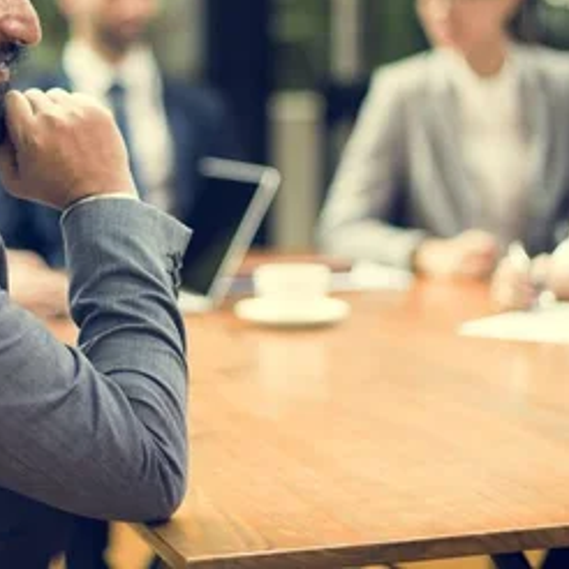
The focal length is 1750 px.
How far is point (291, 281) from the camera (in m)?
3.041
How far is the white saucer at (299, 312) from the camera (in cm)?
299.2
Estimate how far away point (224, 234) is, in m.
3.229
